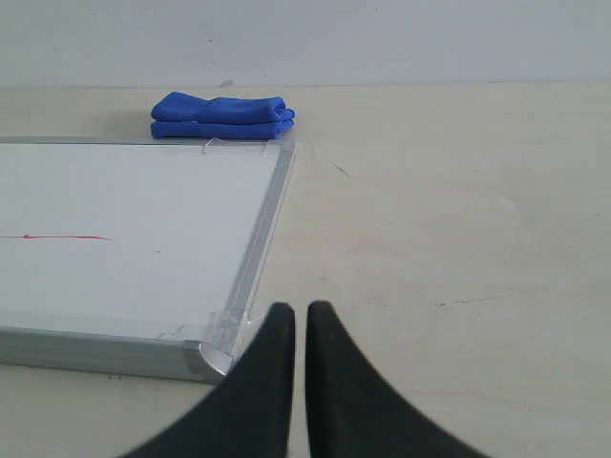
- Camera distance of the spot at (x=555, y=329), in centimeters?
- The z-distance from the camera to the spot at (x=555, y=329) is 31.4 centimeters.
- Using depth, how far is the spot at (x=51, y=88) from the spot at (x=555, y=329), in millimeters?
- The spot at (x=51, y=88) and the spot at (x=555, y=329) are 753 millimeters apart.
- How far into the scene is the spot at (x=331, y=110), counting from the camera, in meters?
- In this image, the depth of the spot at (x=331, y=110) is roughly 0.605 meters.
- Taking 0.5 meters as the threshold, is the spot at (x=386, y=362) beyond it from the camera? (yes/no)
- No.
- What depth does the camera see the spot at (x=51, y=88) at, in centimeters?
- Looking through the camera, the spot at (x=51, y=88) is about 73.9 centimeters away.
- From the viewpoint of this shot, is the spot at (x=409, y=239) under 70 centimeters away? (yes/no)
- Yes.
